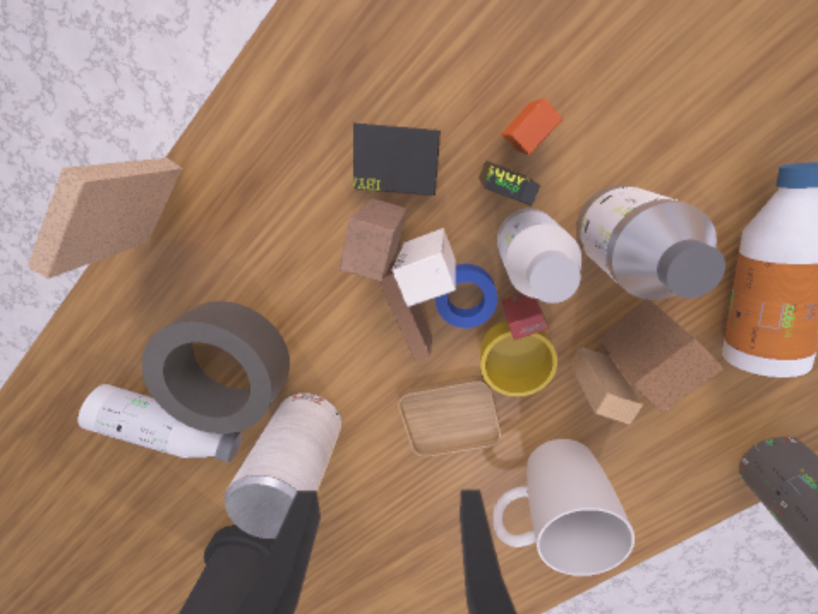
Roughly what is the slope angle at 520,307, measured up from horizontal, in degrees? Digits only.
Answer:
90
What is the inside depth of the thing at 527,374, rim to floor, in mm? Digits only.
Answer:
25
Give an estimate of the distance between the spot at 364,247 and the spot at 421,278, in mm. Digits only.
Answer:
43
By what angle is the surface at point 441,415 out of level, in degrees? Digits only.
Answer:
0
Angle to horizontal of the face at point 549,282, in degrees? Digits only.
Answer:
0
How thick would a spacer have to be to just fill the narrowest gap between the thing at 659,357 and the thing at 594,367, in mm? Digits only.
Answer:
6
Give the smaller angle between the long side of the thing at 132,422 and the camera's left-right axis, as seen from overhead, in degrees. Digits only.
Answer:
18
